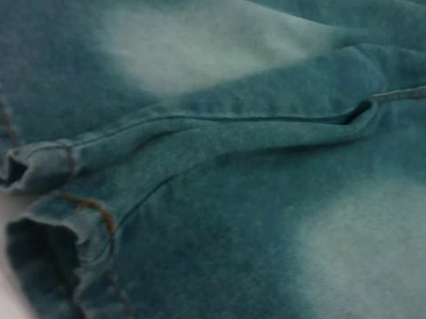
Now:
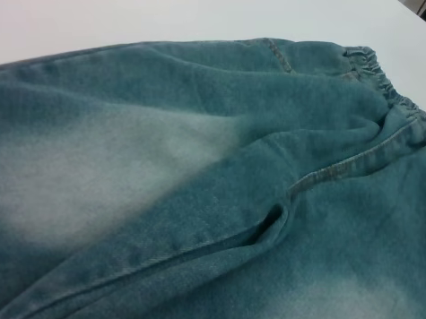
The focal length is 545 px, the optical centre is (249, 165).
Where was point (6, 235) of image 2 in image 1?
[123, 76]
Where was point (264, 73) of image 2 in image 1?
out of view
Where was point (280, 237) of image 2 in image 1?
[364, 130]
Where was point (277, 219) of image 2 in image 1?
[367, 110]
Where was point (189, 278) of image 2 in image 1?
[283, 134]
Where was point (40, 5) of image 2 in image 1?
out of view
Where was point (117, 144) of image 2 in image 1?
[220, 28]
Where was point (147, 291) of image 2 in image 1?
[247, 133]
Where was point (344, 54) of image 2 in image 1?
out of view
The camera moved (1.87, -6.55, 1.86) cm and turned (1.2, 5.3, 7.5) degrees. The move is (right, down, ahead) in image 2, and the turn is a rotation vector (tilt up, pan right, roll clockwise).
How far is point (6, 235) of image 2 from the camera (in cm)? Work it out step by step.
Same point in image 1: (123, 76)
Lens distortion: small
Corrected for the turn = (123, 76) rotated by (-1.2, -5.3, -7.5) degrees = (59, 106)
Shift in y = 106 - 235 = -129 px
Pixels from centre = 106 - 165 = -59 px
Depth = (focal length * move down - pixels from centre * move ahead) / shift = (545 * (-6.55) - (-59) * 1.86) / (-129) = (-3569.75 - (-109.74)) / (-129) = -3460.01 / (-129) = 26.8 cm
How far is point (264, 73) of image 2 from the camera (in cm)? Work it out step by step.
Same point in image 1: out of view, so can't triangulate
Depth: about 43.6 cm
